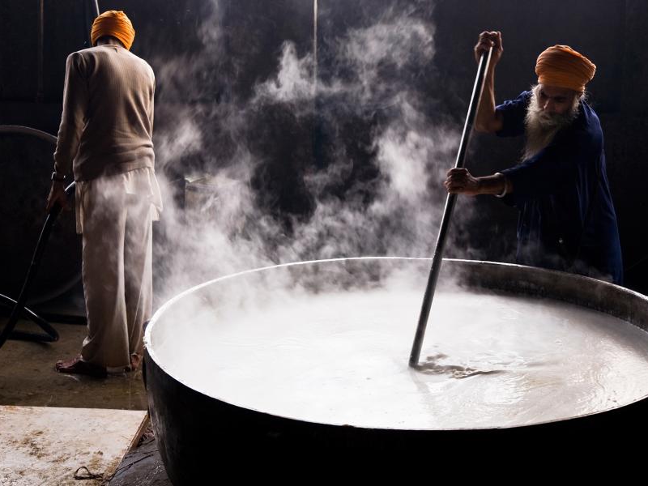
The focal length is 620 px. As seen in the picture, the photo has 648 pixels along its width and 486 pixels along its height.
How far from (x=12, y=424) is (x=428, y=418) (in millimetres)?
1843

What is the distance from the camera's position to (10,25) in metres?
4.73

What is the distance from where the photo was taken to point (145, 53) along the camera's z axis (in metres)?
4.60

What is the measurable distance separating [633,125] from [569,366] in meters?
3.96

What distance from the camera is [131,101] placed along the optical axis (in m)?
3.40

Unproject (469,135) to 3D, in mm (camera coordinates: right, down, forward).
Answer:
(474, -350, 2025)

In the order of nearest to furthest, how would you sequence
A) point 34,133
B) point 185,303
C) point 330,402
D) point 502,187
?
point 330,402
point 185,303
point 502,187
point 34,133

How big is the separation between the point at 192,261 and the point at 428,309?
3.17m

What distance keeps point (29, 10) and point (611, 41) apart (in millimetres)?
4535

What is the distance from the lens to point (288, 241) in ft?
15.9

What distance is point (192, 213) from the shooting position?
4571 millimetres

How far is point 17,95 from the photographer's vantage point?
4.81m

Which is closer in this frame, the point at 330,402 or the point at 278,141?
the point at 330,402

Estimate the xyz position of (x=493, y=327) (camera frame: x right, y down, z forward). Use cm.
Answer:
(56, 28, 205)

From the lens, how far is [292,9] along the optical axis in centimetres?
451

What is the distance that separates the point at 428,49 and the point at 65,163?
9.86 ft

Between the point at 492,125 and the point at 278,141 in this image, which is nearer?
the point at 492,125

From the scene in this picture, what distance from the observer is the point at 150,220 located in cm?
358

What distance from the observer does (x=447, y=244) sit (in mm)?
5089

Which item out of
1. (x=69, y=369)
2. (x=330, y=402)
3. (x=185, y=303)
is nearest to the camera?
(x=330, y=402)

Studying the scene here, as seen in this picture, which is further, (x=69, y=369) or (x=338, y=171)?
(x=338, y=171)

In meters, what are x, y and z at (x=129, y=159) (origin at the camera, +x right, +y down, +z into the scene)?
(-1.07, -0.46, 3.39)

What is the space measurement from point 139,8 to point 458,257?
3.14 m
